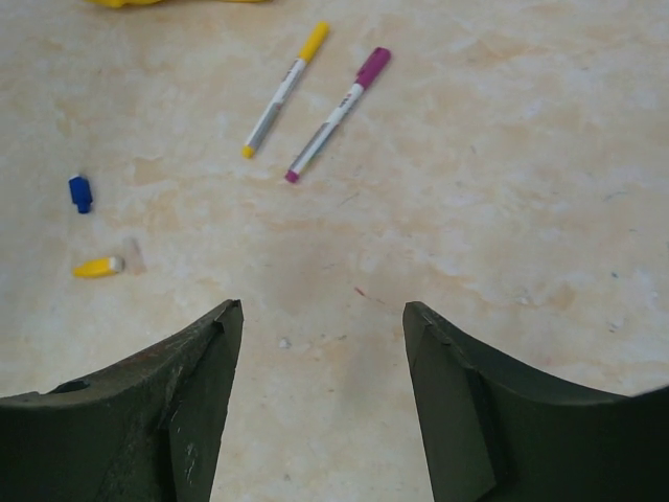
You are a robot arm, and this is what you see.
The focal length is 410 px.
Prompt: how much left or right till im lined up with the yellow-capped pen at (321, 30)
Response: Laterally, the yellow-capped pen at (321, 30) lies away from the gripper tips by 0.7 centimeters to the left.

Prompt: Determine if the end effector, advanced 10 centimeters along its pointing direction, would still be short of the yellow-capped pen at (321, 30). True or false?
Response: True

Prompt: How far does the purple-capped pen at (379, 58) sit to either side of the jaws?
Response: The lateral offset of the purple-capped pen at (379, 58) from the gripper fingertips is 4.3 centimeters to the right.

Prompt: my fingertips and the blue cap at (79, 187): how far apart?
Response: The straight-line distance between the gripper tips and the blue cap at (79, 187) is 31.6 centimeters.

Prompt: How far in front of the end effector tip, along its axis, is the purple-capped pen at (379, 58)?
Response: Along the gripper's pointing direction, the purple-capped pen at (379, 58) lies ahead of the fingertips by 26.5 centimeters.

